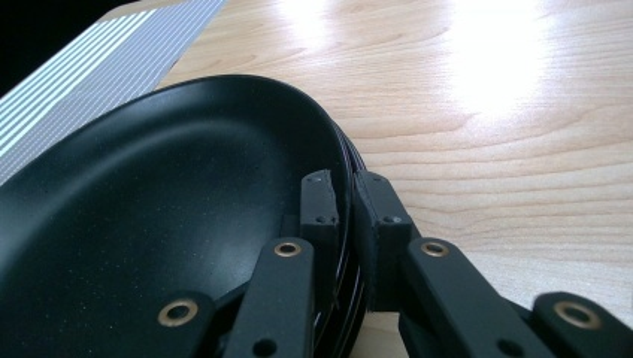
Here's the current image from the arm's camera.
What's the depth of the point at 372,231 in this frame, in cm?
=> It's about 7.5 centimetres away.
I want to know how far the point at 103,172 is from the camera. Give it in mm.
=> 201 millimetres, roughly.
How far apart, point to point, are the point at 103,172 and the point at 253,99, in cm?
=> About 10.7 centimetres, straight-line.
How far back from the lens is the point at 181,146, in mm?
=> I'd estimate 196 millimetres.
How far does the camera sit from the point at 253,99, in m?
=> About 0.183 metres.
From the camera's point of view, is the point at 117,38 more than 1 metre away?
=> No.
